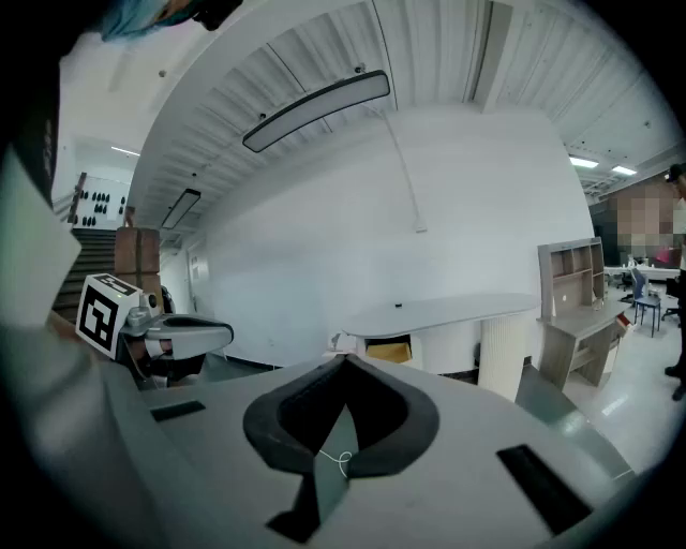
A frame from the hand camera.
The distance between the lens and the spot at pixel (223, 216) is 2.01 m.
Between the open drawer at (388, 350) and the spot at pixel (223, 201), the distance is 2.89 m.
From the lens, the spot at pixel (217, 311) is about 2.11 m away.
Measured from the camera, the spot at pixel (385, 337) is 0.69 m away.
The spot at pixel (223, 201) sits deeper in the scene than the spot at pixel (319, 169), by 0.57 m.
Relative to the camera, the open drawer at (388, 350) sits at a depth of 0.84 m.
